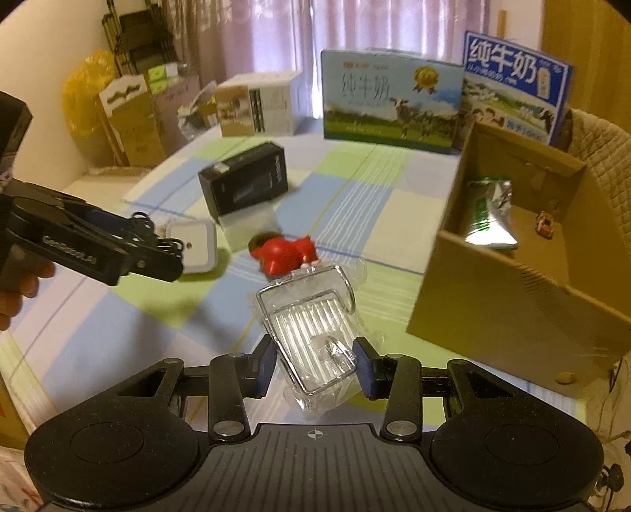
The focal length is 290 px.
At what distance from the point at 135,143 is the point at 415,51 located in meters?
1.382

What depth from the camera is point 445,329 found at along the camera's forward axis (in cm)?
25.0

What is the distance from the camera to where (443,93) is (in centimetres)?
44.8

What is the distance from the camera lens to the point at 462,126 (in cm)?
52.2

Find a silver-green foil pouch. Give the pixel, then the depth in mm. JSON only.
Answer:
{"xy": [491, 213], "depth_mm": 345}

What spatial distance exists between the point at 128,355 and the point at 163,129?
1142mm

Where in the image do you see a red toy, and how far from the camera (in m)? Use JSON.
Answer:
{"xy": [284, 256], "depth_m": 0.317}

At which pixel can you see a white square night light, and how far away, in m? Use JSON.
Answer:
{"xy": [193, 244], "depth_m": 0.333}

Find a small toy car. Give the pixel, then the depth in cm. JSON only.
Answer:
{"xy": [546, 225], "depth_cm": 36.9}

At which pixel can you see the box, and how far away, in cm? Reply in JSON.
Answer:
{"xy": [512, 284], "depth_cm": 17.7}

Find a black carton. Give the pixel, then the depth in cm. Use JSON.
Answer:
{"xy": [244, 183], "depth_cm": 39.7}

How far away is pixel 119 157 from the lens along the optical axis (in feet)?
3.893

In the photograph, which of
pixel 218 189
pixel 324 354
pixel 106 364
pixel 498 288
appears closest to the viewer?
pixel 324 354

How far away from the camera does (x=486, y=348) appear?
0.233 meters

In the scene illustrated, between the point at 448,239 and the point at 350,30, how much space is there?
146.2 centimetres

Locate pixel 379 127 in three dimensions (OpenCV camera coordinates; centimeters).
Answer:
(13.1, -29.8, 54.2)

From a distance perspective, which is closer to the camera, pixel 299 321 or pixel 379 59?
pixel 299 321

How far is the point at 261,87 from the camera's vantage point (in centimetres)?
53.1

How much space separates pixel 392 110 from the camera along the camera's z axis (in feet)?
1.660

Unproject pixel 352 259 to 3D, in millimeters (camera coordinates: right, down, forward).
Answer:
(46, -17, 360)

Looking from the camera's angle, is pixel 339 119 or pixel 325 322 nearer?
pixel 325 322

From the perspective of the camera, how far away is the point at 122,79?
104.4cm

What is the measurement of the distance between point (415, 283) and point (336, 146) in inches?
14.64
